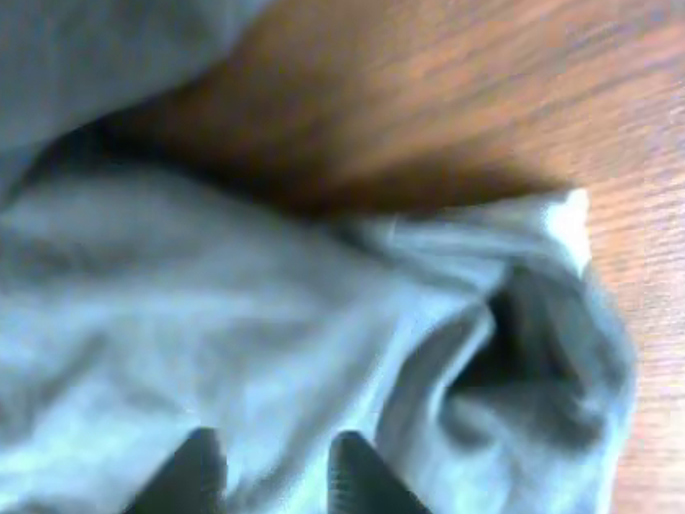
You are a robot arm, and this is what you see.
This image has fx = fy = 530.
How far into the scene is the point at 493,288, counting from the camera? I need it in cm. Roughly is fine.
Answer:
About 14 cm.
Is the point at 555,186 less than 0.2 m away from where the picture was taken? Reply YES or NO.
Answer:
YES.
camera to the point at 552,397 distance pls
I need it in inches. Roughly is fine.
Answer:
About 6 in.
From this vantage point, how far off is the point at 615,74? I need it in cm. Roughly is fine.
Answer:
About 12 cm.
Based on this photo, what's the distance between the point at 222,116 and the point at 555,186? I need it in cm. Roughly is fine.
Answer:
About 9 cm.
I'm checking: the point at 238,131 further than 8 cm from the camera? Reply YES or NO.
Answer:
YES.
